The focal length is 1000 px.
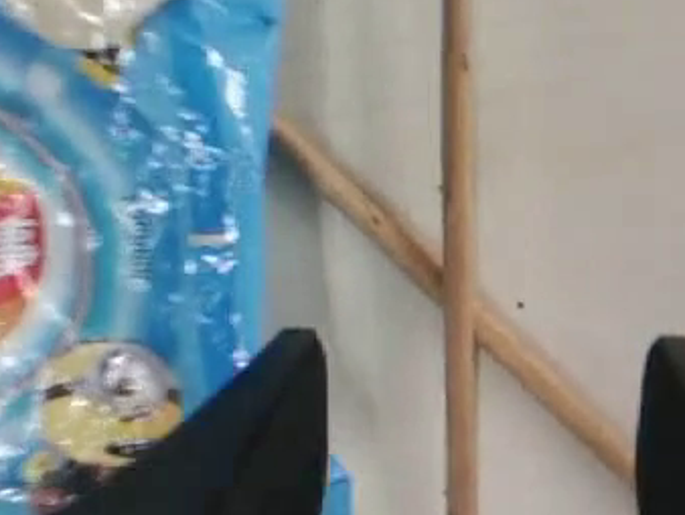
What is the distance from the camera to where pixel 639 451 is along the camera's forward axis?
0.385 ft

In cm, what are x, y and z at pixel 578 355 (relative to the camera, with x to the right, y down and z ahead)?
(5.2, 2.2, 22.0)

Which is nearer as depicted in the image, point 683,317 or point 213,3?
point 213,3

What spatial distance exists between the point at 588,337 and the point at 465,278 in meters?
0.032

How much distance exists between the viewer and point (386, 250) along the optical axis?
0.207m

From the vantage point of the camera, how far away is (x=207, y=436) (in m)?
0.092

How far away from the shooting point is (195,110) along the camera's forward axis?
160 millimetres

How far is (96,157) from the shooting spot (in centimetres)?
16.0

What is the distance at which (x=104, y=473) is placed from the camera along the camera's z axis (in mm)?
177

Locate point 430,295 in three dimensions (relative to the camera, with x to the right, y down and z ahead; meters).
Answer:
(0.019, 0.008, 0.212)

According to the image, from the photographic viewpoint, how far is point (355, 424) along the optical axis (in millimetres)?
218

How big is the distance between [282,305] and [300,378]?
0.343 feet

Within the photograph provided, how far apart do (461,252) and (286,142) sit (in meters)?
0.043

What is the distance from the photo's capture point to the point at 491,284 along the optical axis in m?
0.213

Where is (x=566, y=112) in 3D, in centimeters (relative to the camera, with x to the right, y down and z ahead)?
(4.6, -3.0, 20.2)

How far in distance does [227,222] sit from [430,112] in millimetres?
55

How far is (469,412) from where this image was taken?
220mm

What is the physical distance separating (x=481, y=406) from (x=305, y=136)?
0.235ft

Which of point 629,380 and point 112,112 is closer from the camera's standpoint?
point 112,112

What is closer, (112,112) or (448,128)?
(112,112)

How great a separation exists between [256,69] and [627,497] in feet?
0.445
